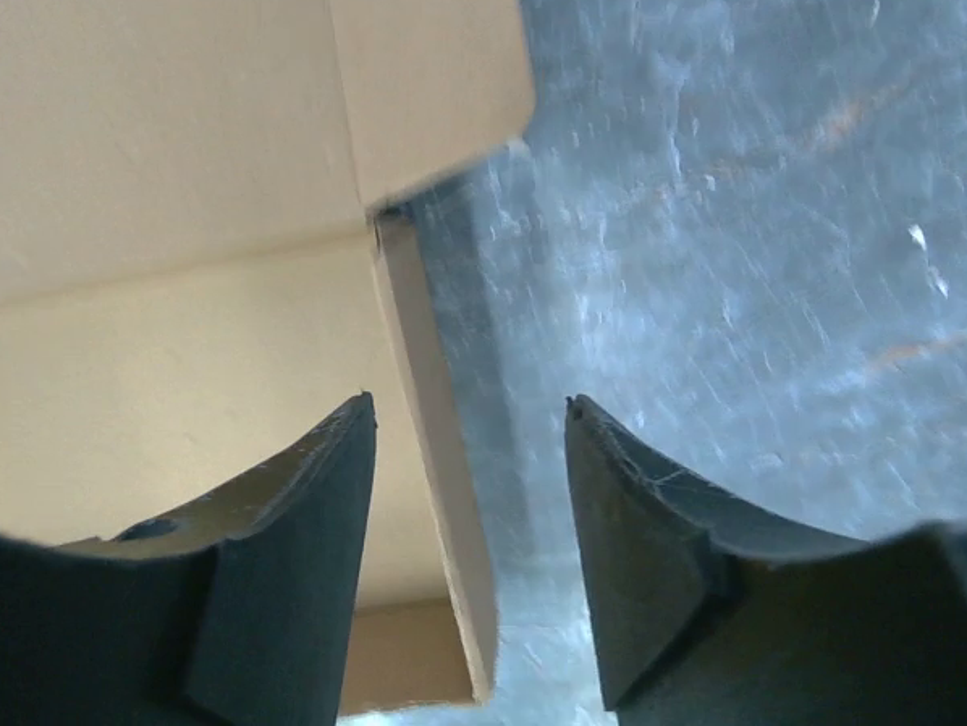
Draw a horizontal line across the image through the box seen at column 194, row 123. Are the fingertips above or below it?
below
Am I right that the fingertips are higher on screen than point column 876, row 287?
no
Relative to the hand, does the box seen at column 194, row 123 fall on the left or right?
left
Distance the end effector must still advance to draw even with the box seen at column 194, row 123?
0.138 metres
